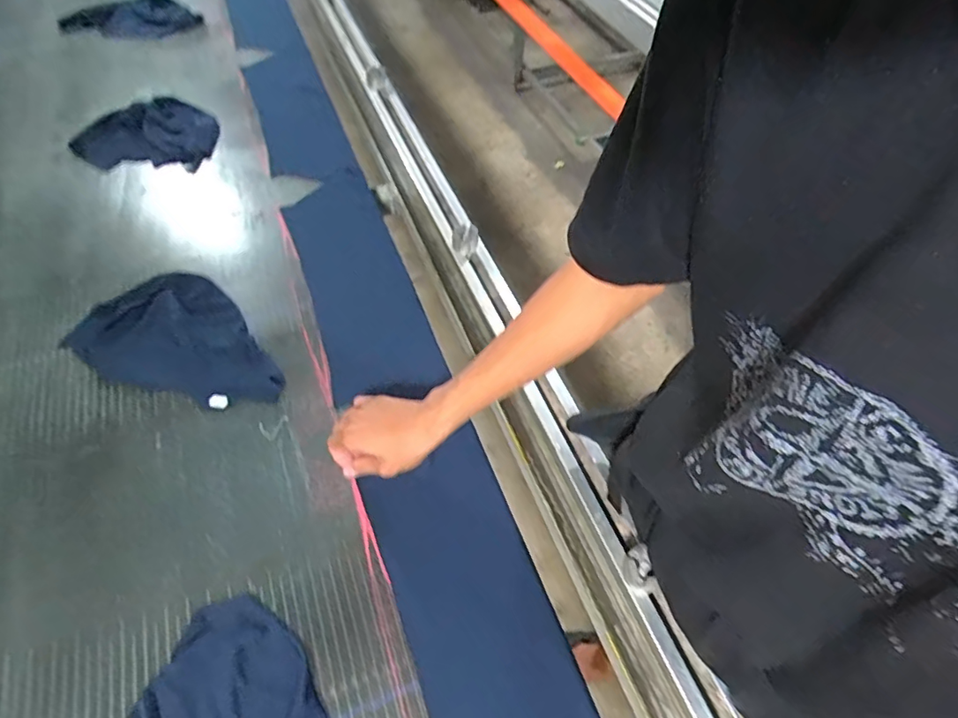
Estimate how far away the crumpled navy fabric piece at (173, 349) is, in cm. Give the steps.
Edges: (67, 334), (284, 388)
Physical size ≈ 28.9 cm
Size in the image = √((284 - 67)² + (388 - 334)²) = 224 px
Focal length ≈ 540 px
Depth = focal length × physical size / size in the image = 540 × 28.9 / 224 = 69.7 cm
